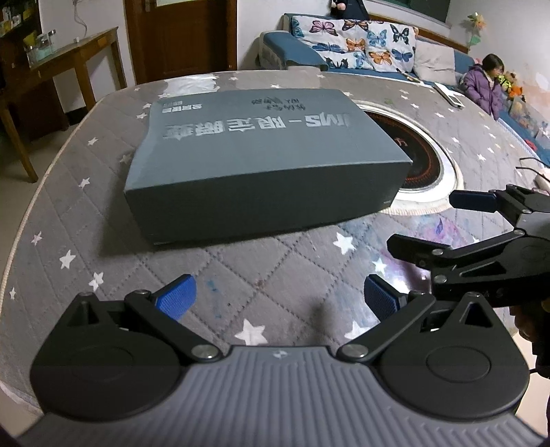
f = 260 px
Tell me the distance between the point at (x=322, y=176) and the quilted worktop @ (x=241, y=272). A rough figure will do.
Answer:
around 11 centimeters
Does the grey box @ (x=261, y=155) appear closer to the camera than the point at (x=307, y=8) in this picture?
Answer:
yes
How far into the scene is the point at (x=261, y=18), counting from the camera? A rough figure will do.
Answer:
around 159 centimeters
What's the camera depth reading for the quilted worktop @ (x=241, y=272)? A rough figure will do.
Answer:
around 23 centimeters
